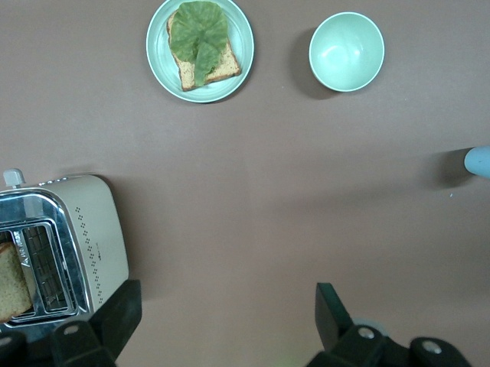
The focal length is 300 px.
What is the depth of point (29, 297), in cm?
45.8
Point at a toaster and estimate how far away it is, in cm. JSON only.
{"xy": [62, 225], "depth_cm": 43.6}
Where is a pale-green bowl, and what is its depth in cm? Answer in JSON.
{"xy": [346, 45], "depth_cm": 55.6}
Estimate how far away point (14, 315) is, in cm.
44.4
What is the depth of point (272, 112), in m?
0.59
